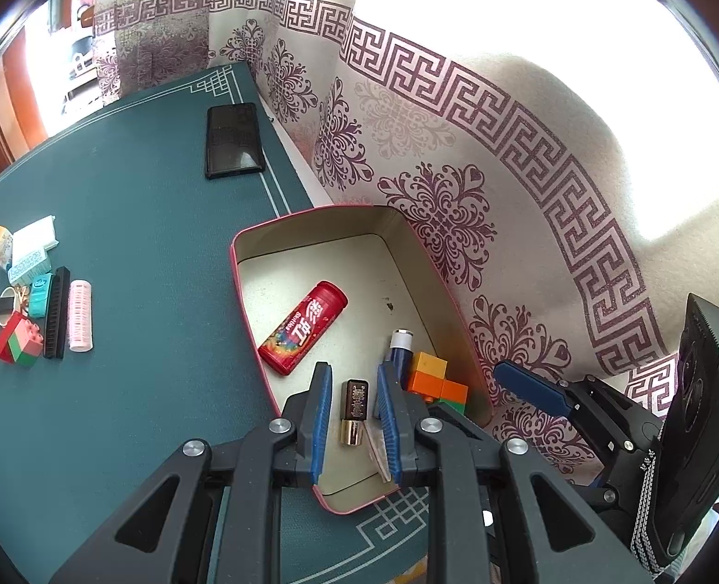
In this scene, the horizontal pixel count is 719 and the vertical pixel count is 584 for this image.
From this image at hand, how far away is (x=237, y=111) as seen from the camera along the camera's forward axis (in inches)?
13.29

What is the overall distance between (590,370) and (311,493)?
0.24m

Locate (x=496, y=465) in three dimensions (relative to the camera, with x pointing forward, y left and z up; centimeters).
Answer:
(6.3, -3.9, -4.9)

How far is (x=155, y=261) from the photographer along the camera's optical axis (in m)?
0.24

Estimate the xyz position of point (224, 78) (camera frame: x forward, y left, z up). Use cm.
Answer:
(35.3, 23.3, 37.8)

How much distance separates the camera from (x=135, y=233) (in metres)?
0.24

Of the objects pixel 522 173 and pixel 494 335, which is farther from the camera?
pixel 494 335

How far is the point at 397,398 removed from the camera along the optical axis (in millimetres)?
91

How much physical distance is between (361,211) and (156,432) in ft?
0.95

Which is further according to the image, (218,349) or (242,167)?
(242,167)

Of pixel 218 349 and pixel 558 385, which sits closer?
pixel 558 385

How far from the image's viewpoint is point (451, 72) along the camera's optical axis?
5.89 inches

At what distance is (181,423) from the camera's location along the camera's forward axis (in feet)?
0.64

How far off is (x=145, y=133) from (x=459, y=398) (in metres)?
0.54

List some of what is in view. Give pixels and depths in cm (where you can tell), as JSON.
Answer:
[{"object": "black comb", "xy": [58, 312]}, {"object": "black phone", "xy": [235, 141], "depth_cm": 31.7}, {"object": "patterned curtain", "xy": [449, 173], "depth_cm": 22.3}, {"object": "red-green brick", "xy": [19, 343]}, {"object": "pink-rimmed tin box", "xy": [244, 247], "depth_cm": 24.2}, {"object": "red candy tube", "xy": [302, 327], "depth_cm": 23.4}]

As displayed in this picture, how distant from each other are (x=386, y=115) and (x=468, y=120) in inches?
2.68

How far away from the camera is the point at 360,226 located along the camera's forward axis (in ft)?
1.00

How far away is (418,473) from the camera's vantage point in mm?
64
